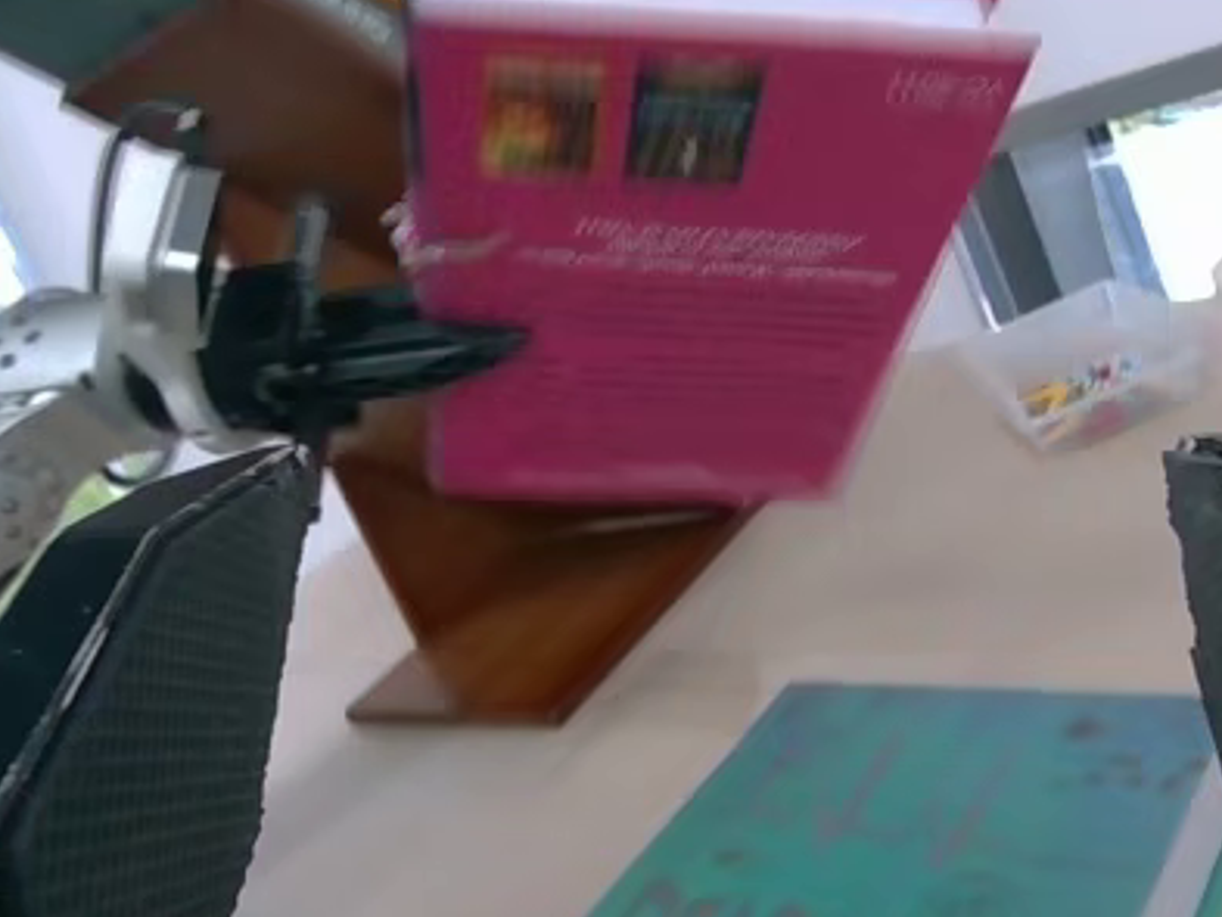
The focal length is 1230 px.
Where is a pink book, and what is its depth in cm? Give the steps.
Location: (694, 166)
Endpoints: (407, 214), (948, 238)
Apparent span = √((948 - 407)² + (238 - 214)²) = 542 px
Physical span ≈ 16.8 cm
Distance = focal length × physical span / apparent span = 1230 × 16.8 / 542 = 38.1 cm
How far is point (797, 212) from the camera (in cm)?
37.6
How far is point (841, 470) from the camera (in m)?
0.48
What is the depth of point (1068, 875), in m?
0.32
